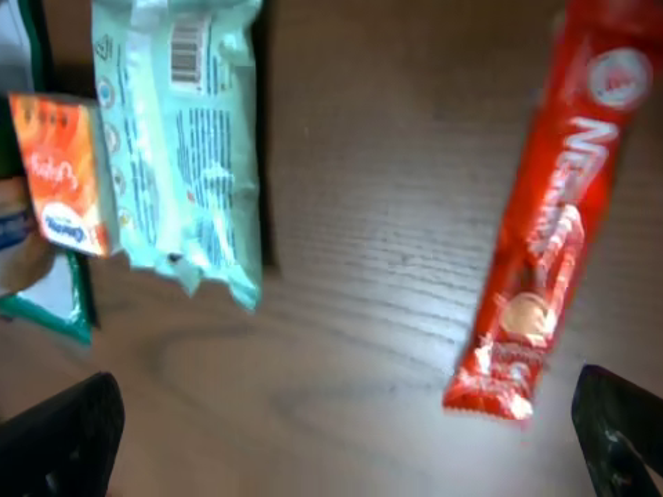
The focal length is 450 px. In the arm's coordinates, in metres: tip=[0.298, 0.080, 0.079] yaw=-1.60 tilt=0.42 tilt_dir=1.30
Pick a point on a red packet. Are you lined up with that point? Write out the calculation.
Red packet: at (625, 36)
Where the gripper would land: (436, 262)
Offset right in the image ≈ 0.049 m
Offset up in the image ≈ 0.078 m
Image right, in the arm's axes = (cos(yaw), sin(yaw)) = (cos(-1.60), sin(-1.60)) = (-0.029, -1.000)
Image up, in the arm's axes = (-sin(yaw), cos(yaw)) = (1.000, -0.029)
Move = offset right × image right + offset up × image up = 0.049 × (-0.029, -1.000) + 0.078 × (1.000, -0.029) = (0.077, -0.051) m
New position = tip + move = (0.298, 0.080) + (0.077, -0.051) = (0.375, 0.029) m
Distance to move = √(0.077² + (-0.051)²) = 0.092 m
Lined up (within 0.02 m)? 0.092 ≥ 0.02, so no
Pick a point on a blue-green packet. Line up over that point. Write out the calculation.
Blue-green packet: at (173, 46)
Where the gripper would land: (436, 262)
Offset right in the image ≈ -0.099 m
Offset up in the image ≈ 0.081 m
Image right, in the arm's axes = (cos(yaw), sin(yaw)) = (cos(-1.60), sin(-1.60)) = (-0.029, -1.000)
Image up, in the arm's axes = (-sin(yaw), cos(yaw)) = (1.000, -0.029)
Move = offset right × image right + offset up × image up = -0.099 × (-0.029, -1.000) + 0.081 × (1.000, -0.029) = (0.084, 0.097) m
New position = tip + move = (0.298, 0.080) + (0.084, 0.097) = (0.382, 0.177) m
Distance to move = √(0.084² + 0.097²) = 0.128 m
Lined up already (within 0.02 m)? 0.128 ≥ 0.02, so no
